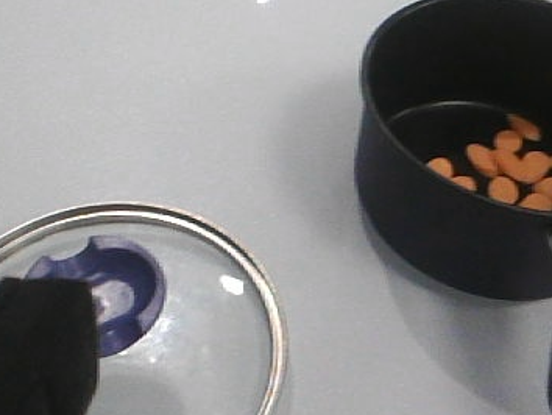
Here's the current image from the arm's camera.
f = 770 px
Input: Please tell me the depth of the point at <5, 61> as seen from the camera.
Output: 51.3 cm.
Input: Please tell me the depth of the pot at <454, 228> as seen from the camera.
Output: 36.9 cm.
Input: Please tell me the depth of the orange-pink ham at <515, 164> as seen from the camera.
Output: 46.3 cm.
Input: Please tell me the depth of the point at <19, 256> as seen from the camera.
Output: 41.5 cm.
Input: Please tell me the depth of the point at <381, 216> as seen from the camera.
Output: 41.9 cm.
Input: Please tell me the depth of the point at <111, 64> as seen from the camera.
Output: 51.5 cm.
